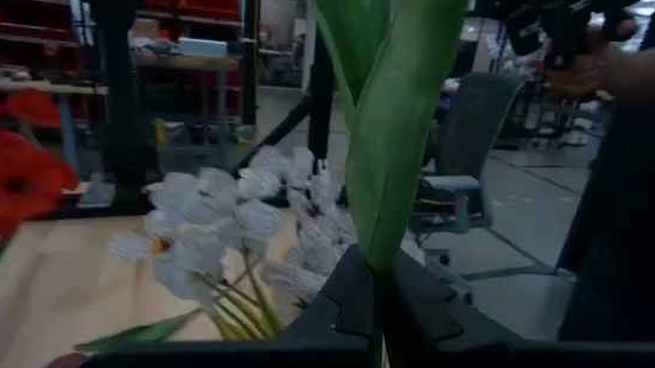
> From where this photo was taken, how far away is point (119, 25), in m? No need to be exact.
0.67 m
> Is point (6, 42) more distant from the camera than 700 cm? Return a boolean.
False
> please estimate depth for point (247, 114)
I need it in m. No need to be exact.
4.87 m
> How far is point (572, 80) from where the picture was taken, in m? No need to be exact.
0.52 m
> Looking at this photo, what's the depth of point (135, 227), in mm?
708 mm
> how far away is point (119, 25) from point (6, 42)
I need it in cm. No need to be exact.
352 cm
